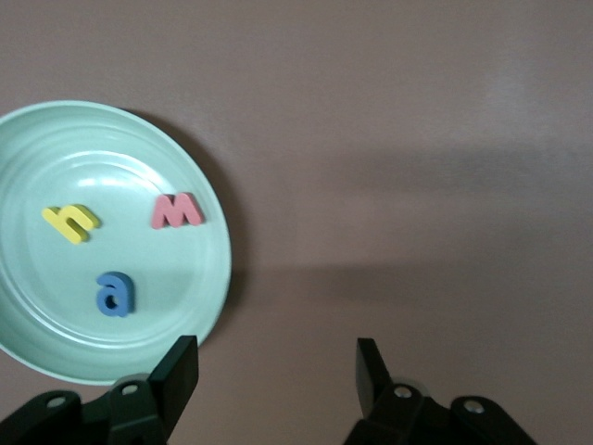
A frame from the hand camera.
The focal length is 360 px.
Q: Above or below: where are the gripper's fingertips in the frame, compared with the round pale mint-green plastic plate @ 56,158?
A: below
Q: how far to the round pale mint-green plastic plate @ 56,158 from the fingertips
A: 213mm
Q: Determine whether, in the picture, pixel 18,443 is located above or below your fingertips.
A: below
